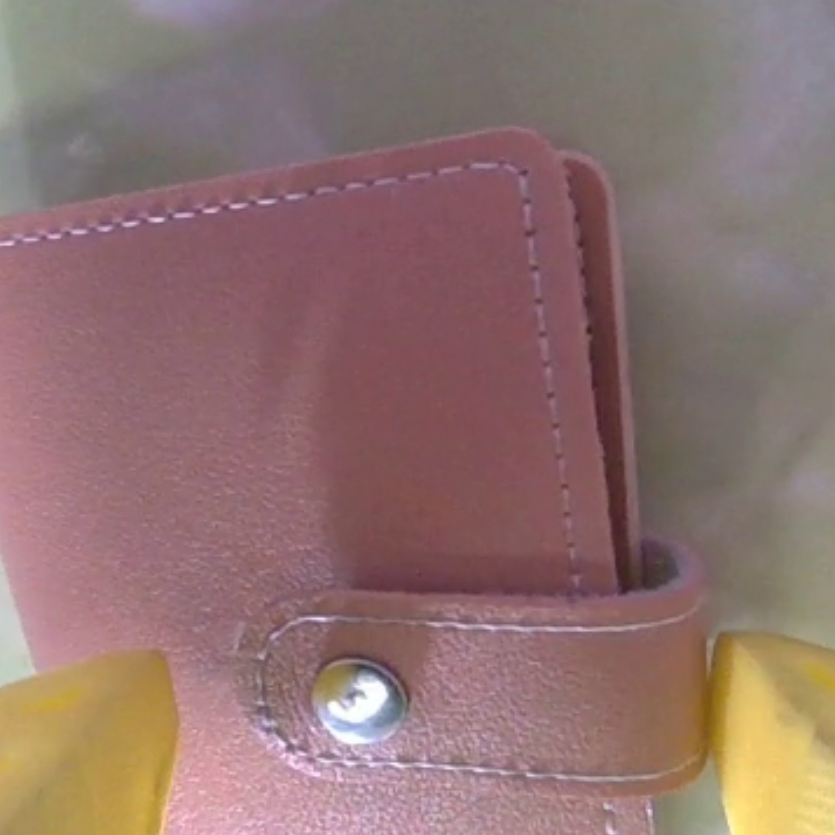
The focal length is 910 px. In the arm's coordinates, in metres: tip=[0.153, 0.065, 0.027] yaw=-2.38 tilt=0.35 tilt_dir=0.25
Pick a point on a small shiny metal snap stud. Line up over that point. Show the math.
Small shiny metal snap stud: at (356, 693)
Going straight down, the gripper lands at: (440, 683)
Gap right in the image ≈ -0.006 m
Gap up in the image ≈ 0.004 m
Image right, in the arm's axes = (cos(yaw), sin(yaw)) = (cos(-2.38), sin(-2.38)) = (-0.724, -0.690)
Image up, in the arm's axes = (-sin(yaw), cos(yaw)) = (0.690, -0.724)
Move = gap right × image right + gap up × image up = -0.006 × (-0.724, -0.690) + 0.004 × (0.690, -0.724) = (0.007, 0.001) m
New position = tip + move = (0.153, 0.065) + (0.007, 0.001) = (0.160, 0.066) m
Distance to move = √(0.007² + 0.001²) = 0.007 m
Lined up before moving (within 0.02 m)? 0.007 < 0.02, so yes
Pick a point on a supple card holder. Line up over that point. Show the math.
Supple card holder: at (293, 417)
Going straight down, the gripper lands at: (440, 683)
Gap right in the image ≈ -0.013 m
Gap up in the image ≈ 0.030 m
Image right, in the arm's axes = (cos(yaw), sin(yaw)) = (cos(-2.38), sin(-2.38)) = (-0.724, -0.690)
Image up, in the arm's axes = (-sin(yaw), cos(yaw)) = (0.690, -0.724)
Move = gap right × image right + gap up × image up = -0.013 × (-0.724, -0.690) + 0.030 × (0.690, -0.724) = (0.030, -0.013) m
New position = tip + move = (0.153, 0.065) + (0.030, -0.013) = (0.183, 0.052) m
Distance to move = √(0.030² + (-0.013)²) = 0.033 m
Lined up before moving (within 0.02 m)? 0.033 ≥ 0.02, so no
